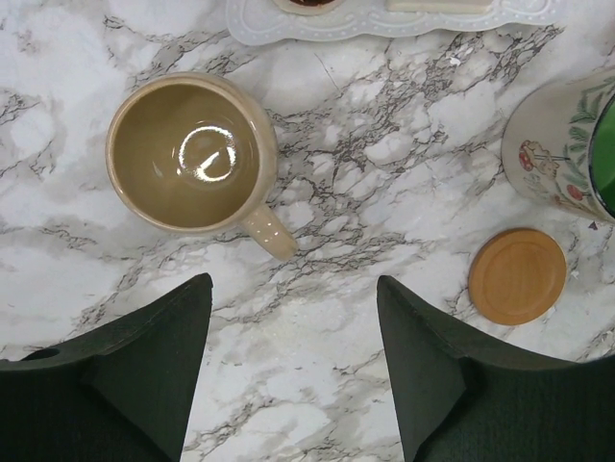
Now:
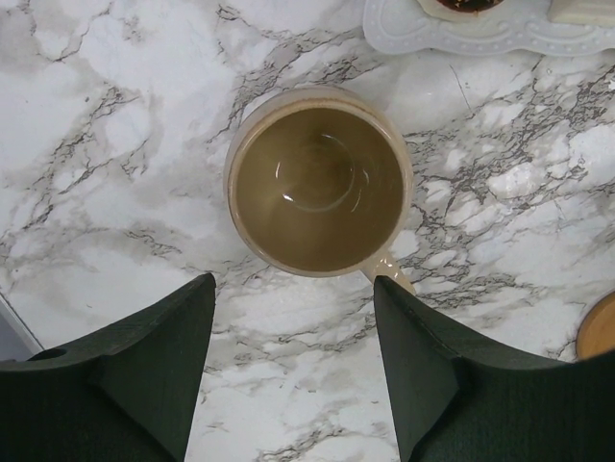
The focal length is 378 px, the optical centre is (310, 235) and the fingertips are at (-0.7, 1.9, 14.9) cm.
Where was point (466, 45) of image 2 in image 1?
[318, 34]
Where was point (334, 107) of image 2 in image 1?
[187, 82]
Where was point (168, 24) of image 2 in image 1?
[60, 35]
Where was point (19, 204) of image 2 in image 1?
out of view
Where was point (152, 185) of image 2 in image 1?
[61, 182]
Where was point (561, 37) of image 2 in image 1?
[397, 22]
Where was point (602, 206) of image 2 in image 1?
[465, 164]
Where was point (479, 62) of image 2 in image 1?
[338, 49]
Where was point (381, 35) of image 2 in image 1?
[244, 30]
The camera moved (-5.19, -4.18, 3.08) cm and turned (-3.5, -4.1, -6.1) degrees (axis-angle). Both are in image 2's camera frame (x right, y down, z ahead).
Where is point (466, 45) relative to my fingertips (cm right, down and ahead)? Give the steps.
Same point in image 1: (318, 34)
Lens distortion: small
Corrected for the turn = (318, 34) rotated by (3.5, 4.1, 6.1) degrees = (369, 6)
Parallax in x = 369 - 466 = -97 px
Pixels from centre = 369 - 310 = 59 px
Depth = (focal length × move right - pixels from centre × move ahead) / parallax = (378 × (-5.19) - 59 × 3.08) / (-97) = (-1961.82 - 181.72) / (-97) = -2143.54 / (-97) = 22.1 cm
Right of the camera = (x - centre x) × depth / focal length = (466 - 310) × 22.1 / 378 = 9.1 cm
Down from the camera = (y - centre y) × depth / focal length = (45 - 235) × 22.1 / 378 = -11.1 cm
Offset = (right, down, depth) - fingertips = (9.1, -11.1, 22.1) - (-0.7, 1.9, 14.9) = (9.8, -13.0, 7.2) cm
Is that point where the fingertips would close? no
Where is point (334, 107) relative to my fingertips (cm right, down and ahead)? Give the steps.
Same point in image 1: (187, 82)
Lens distortion: small
Corrected for the turn = (187, 82) rotated by (3.5, 4.1, 6.1) degrees = (231, 47)
Parallax in x = 231 - 334 = -103 px
Pixels from centre = 231 - 310 = -79 px
Depth = (focal length × move right - pixels from centre × move ahead) / parallax = (378 × (-5.19) - (-79) × 3.08) / (-103) = (-1961.82 - (-243.32)) / (-103) = -1718.5 / (-103) = 16.7 cm
Right of the camera = (x - centre x) × depth / focal length = (334 - 310) × 16.7 / 378 = 1.1 cm
Down from the camera = (y - centre y) × depth / focal length = (107 - 235) × 16.7 / 378 = -5.7 cm
Offset = (right, down, depth) - fingertips = (1.1, -5.7, 16.7) - (-0.7, 1.9, 14.9) = (1.8, -7.6, 1.8) cm
Is that point where the fingertips would close? no
